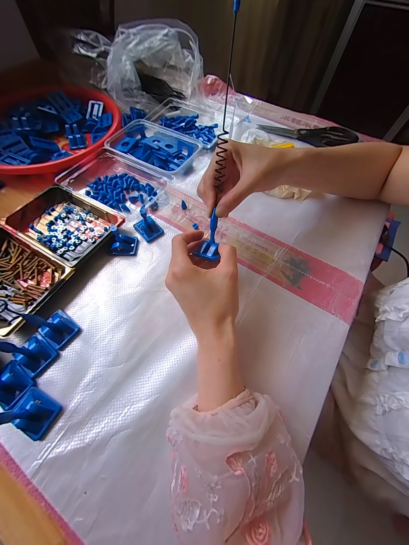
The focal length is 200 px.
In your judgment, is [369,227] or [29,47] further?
[29,47]

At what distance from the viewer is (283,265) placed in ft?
1.008

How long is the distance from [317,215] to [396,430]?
1.032 feet

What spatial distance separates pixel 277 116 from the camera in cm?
51.3

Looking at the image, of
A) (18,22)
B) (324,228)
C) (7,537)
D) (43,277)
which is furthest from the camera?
(18,22)

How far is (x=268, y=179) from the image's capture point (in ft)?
0.788

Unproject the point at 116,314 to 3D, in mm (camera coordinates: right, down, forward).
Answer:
(-118, 56, 270)

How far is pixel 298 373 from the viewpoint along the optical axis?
0.239 m

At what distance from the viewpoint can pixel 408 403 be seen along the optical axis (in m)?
0.223

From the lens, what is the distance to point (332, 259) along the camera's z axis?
1.029 feet

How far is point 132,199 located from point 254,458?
0.388 meters

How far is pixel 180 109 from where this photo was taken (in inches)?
18.82

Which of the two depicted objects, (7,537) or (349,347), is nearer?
(7,537)

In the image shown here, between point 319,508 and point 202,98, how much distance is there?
1555 millimetres

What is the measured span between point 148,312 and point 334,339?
0.811ft

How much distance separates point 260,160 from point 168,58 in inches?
20.77

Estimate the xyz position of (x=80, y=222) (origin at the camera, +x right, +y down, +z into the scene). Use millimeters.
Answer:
(-211, -84, 341)

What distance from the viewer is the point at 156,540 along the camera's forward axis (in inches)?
7.11

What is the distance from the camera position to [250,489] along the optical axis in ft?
0.447

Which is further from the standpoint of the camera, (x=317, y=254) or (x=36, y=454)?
(x=317, y=254)

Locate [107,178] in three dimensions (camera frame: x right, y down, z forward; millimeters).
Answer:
(-188, -182, 388)

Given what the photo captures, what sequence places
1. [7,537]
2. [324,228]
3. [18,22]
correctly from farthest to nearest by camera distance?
[18,22] → [324,228] → [7,537]

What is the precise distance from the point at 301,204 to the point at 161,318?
12.50 inches
